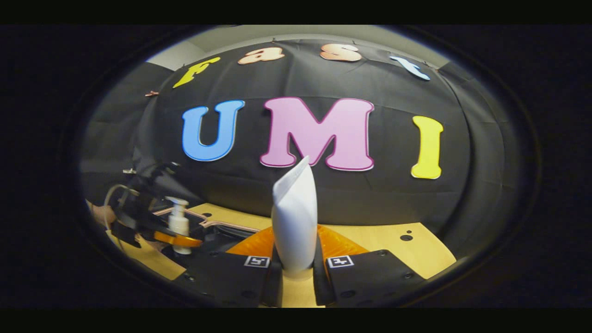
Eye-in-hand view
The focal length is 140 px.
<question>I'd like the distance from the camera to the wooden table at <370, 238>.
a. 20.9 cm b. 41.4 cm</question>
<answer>b</answer>
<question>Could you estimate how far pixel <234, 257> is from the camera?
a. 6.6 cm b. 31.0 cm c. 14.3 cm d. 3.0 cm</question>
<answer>a</answer>
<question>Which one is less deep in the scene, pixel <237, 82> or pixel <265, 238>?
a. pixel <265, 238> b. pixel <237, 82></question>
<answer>a</answer>
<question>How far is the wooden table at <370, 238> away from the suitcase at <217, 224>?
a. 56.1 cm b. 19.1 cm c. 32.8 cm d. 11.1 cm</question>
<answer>a</answer>
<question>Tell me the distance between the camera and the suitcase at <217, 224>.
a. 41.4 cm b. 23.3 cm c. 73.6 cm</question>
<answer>a</answer>
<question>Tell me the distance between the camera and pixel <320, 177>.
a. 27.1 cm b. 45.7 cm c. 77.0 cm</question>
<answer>b</answer>
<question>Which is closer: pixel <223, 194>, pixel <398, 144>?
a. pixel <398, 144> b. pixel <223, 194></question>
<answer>a</answer>
